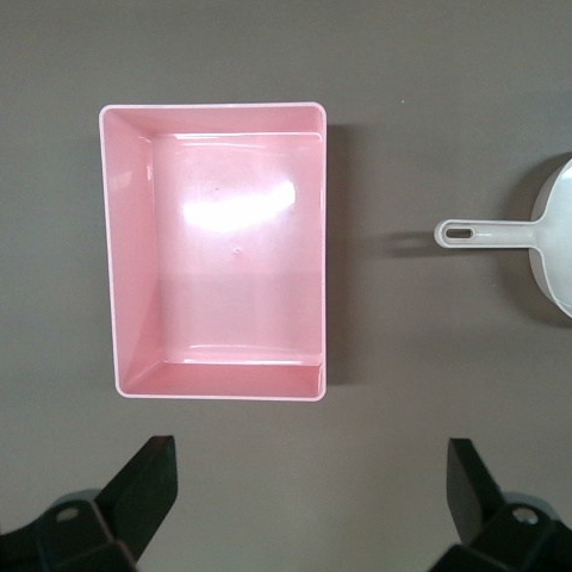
* **the pink bin near (216, 187) width, estimated:** 25.2 centimetres
* **camera depth of the handle near (452, 232):** 58.7 centimetres
